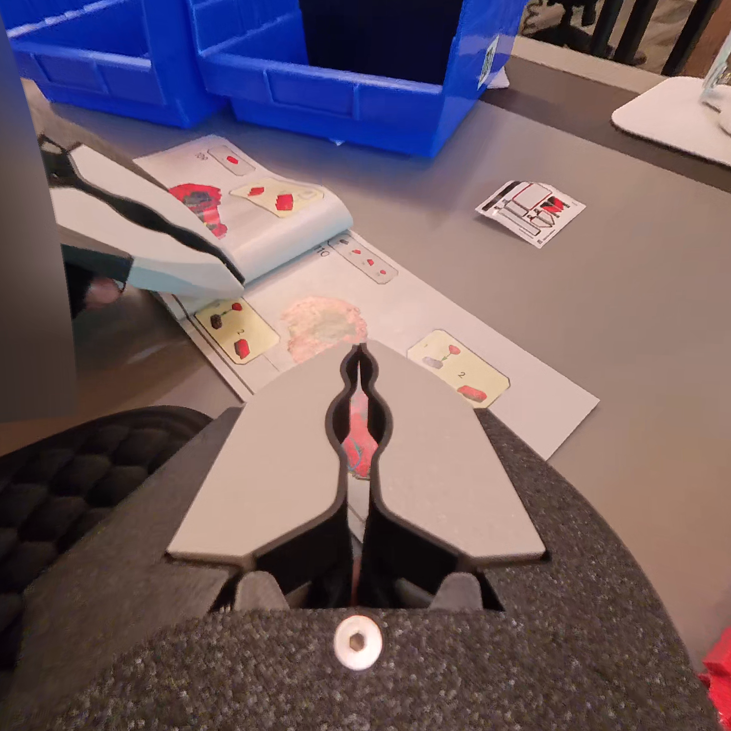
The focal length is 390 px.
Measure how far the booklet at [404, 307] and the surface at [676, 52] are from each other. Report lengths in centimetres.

192.2 cm

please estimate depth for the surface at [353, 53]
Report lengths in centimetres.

39.5 cm

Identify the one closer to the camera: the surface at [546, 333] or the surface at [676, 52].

the surface at [546, 333]

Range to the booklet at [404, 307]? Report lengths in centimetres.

22.7 cm

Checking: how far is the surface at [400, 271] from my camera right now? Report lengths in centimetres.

24.6 cm

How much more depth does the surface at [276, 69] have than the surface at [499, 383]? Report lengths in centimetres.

9.7 cm

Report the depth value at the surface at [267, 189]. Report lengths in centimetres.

28.6 cm

